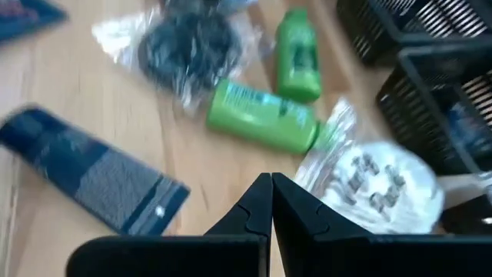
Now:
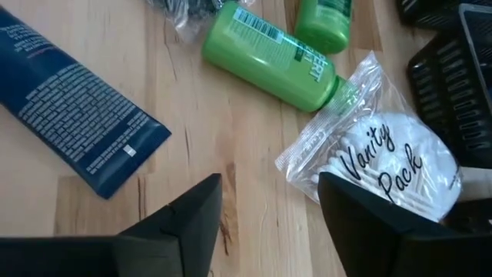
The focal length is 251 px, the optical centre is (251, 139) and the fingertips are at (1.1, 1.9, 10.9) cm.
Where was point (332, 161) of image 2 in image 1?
[328, 192]
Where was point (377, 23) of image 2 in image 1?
[343, 69]
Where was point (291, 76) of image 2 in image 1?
[280, 129]
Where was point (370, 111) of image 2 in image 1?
[351, 145]
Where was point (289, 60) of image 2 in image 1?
[276, 116]
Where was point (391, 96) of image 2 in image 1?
[366, 129]
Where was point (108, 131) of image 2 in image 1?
[142, 198]
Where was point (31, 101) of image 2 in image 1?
[83, 182]
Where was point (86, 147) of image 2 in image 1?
[126, 213]
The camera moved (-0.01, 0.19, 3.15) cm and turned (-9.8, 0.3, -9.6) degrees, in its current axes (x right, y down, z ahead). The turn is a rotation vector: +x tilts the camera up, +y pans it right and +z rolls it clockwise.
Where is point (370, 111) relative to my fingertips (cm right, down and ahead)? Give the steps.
Same point in image 1: (351, 145)
Lens distortion: small
Corrected for the turn = (351, 145) rotated by (9.8, -0.3, 9.6) degrees = (351, 119)
Parallax in x = 351 − 370 = -19 px
Pixels from centre = 351 − 251 = 100 px
Depth = (focal length × move right − pixels from centre × move ahead) ÷ parallax = (251 × (-0.01) − 100 × 3.15) ÷ (-19) = (-2.51 − 315) ÷ (-19) = -317.51 ÷ (-19) = 16.7 cm
Right of the camera = (x − centre x) × depth ÷ focal length = (370 − 251) × 16.7 ÷ 251 = 7.9 cm
Down from the camera = (y − centre y) × depth ÷ focal length = (111 − 139) × 16.7 ÷ 251 = -1.9 cm
From the fingertips = (right, down, depth) − fingertips = (7.9, -1.9, 16.7) − (1.1, 1.9, 10.9) = (6.8, -3.8, 5.8) cm
Between the fingers? no
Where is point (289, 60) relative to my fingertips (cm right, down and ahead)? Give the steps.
Same point in image 1: (276, 116)
Lens distortion: small
Corrected for the turn = (276, 116) rotated by (9.8, -0.3, 9.6) degrees = (283, 76)
Parallax in y = 76 − 60 = 16 px
Pixels from centre = 76 − 139 = -63 px
Depth = (focal length × move down − pixels from centre × move ahead) ÷ parallax = (251 × 0.19 − (-63) × 3.15) ÷ 16 = (47.69 − (-198.45)) ÷ 16 = 246.14 ÷ 16 = 15.4 cm
Right of the camera = (x − centre x) × depth ÷ focal length = (289 − 251) × 15.4 ÷ 251 = 2.3 cm
Down from the camera = (y − centre y) × depth ÷ focal length = (60 − 139) × 15.4 ÷ 251 = -4.8 cm
From the fingertips = (right, down, depth) − fingertips = (2.3, -4.8, 15.4) − (1.1, 1.9, 10.9) = (1.2, -6.7, 4.5) cm
Between the fingers? no
